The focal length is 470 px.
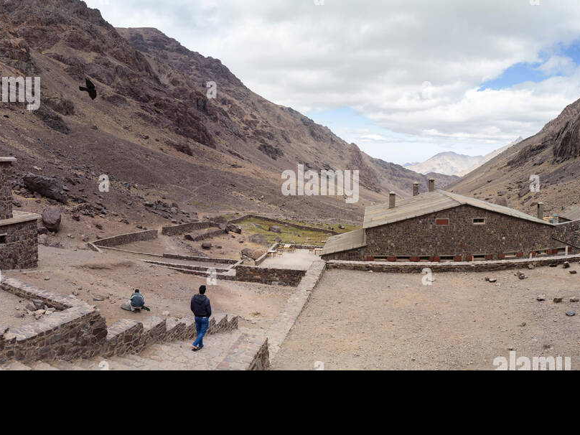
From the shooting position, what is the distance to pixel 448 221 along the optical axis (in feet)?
80.4

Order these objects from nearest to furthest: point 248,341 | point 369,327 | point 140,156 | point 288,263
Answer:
point 248,341 < point 369,327 < point 288,263 < point 140,156

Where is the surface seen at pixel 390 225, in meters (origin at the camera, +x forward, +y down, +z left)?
(24.60, 0.40, -5.31)

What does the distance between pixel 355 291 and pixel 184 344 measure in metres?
5.94

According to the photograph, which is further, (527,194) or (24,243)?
(527,194)

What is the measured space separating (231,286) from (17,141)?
46.3 metres

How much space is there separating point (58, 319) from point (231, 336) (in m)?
3.71

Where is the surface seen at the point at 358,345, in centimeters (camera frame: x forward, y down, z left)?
(1022, 280, -151)

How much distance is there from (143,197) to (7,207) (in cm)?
4153

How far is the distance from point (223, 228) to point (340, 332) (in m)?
39.5

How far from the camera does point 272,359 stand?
9.11m

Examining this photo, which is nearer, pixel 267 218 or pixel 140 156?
pixel 267 218

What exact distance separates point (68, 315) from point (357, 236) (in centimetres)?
2191

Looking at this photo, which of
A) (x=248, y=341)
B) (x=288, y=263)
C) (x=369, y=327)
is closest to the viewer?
(x=248, y=341)

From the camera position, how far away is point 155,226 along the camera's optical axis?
1890 inches

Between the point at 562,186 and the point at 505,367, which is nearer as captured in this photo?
the point at 505,367

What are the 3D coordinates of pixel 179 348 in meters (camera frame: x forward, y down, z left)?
(10.10, 2.76, 2.31)

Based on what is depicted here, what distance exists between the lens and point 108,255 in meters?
25.0

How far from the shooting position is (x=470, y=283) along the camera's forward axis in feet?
49.1

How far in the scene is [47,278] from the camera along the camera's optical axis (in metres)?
16.7

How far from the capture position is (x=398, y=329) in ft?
37.0

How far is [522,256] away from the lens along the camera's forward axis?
82.7 ft
